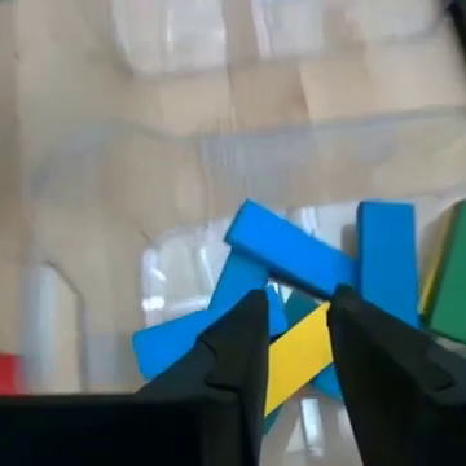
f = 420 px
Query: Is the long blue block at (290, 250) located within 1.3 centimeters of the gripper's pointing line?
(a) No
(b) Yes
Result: (a) No
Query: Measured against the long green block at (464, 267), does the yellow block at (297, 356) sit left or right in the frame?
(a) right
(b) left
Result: (b) left
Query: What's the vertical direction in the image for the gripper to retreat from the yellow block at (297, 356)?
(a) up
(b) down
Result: (a) up
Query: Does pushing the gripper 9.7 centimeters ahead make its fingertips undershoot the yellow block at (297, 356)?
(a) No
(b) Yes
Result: (a) No
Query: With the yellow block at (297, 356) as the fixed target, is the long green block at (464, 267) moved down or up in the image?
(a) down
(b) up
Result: (a) down
